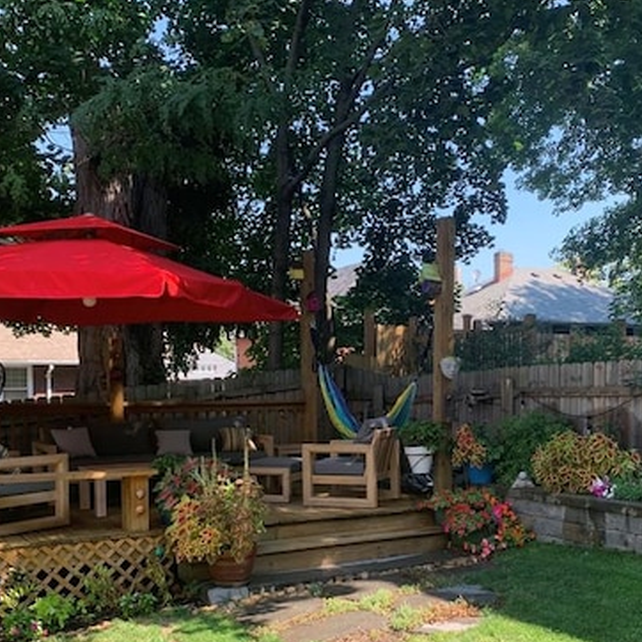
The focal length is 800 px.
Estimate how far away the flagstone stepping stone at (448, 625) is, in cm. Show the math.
Edges: (416, 631), (480, 620)
Actual size ≈ 36.9 cm
Size in pixels = √((480 − 416)² + (631 − 620)²) = 65 px
Depth = focal length × actual size ÷ size in pixels = 800 × 36.9 ÷ 65 = 454.2 cm
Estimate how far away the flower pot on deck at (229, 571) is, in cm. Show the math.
Edges: (208, 571), (254, 563)
Actual size ≈ 32.2 cm
Size in pixels = √((254 − 208)² + (571 − 563)²) = 47 px
Depth = focal length × actual size ÷ size in pixels = 800 × 32.2 ÷ 47 = 548.1 cm
